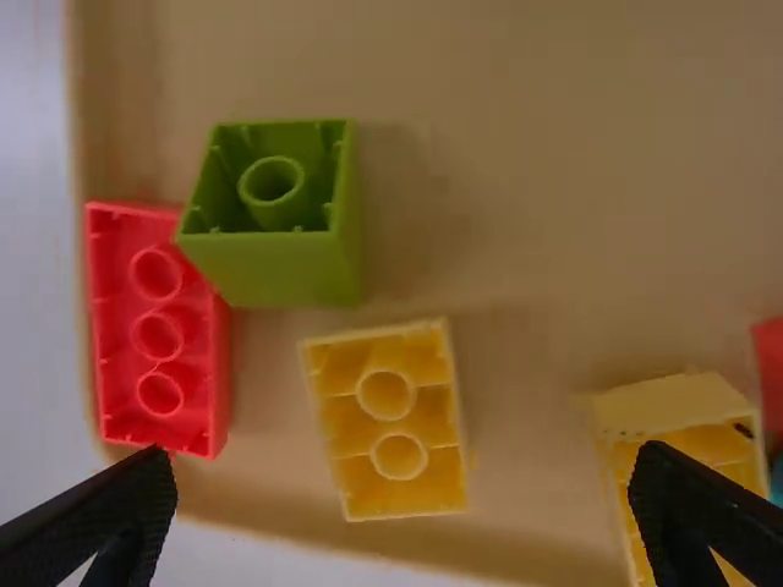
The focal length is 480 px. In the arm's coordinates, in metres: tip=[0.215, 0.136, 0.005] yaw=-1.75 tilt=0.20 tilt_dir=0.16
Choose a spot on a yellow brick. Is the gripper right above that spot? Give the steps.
Yellow brick: pixel (385, 423)
Going straight down, the gripper lands at: (409, 427)
Gap right in the picture ~ -0.005 m
Gap up in the picture ~ 0.000 m
Picture right, in the arm's axes = (cos(yaw), sin(yaw)) = (cos(-1.75), sin(-1.75)) = (-0.178, -0.984)
Picture up, in the arm's axes = (-sin(yaw), cos(yaw)) = (0.984, -0.178)
Move = gap right * picture right + gap up * picture up = -0.005 * (-0.178, -0.984) + 0.000 * (0.984, -0.178) = (0.001, 0.005) m
New position = tip + move = (0.215, 0.136) + (0.001, 0.005) = (0.216, 0.141) m
Distance to move = sqrt(0.001**2 + 0.005**2) = 0.005 m
Lined up (within 0.02 m)? 0.005 < 0.02, so yes
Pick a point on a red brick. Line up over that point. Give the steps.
Red brick: pixel (155, 335)
Going straight down, the gripper lands at: (409, 427)
Gap right in the picture ~ -0.068 m
Gap up in the picture ~ 0.016 m
Picture right, in the arm's axes = (cos(yaw), sin(yaw)) = (cos(-1.75), sin(-1.75)) = (-0.178, -0.984)
Picture up, in the arm's axes = (-sin(yaw), cos(yaw)) = (0.984, -0.178)
Move = gap right * picture right + gap up * picture up = -0.068 * (-0.178, -0.984) + 0.016 * (0.984, -0.178) = (0.028, 0.064) m
New position = tip + move = (0.215, 0.136) + (0.028, 0.064) = (0.243, 0.200) m
Distance to move = sqrt(0.028**2 + 0.064**2) = 0.070 m
Lined up before moving (within 0.02 m)? 0.070 >= 0.02, so no
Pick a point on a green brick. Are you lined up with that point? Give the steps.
Green brick: pixel (275, 213)
Going straight down, the gripper lands at: (409, 427)
Gap right in the picture ~ -0.027 m
Gap up in the picture ~ 0.050 m
Picture right, in the arm's axes = (cos(yaw), sin(yaw)) = (cos(-1.75), sin(-1.75)) = (-0.178, -0.984)
Picture up, in the arm's axes = (-sin(yaw), cos(yaw)) = (0.984, -0.178)
Move = gap right * picture right + gap up * picture up = -0.027 * (-0.178, -0.984) + 0.050 * (0.984, -0.178) = (0.054, 0.018) m
New position = tip + move = (0.215, 0.136) + (0.054, 0.018) = (0.269, 0.154) m
Distance to move = sqrt(0.054**2 + 0.018**2) = 0.057 m
Lined up (within 0.02 m)? 0.057 >= 0.02, so no
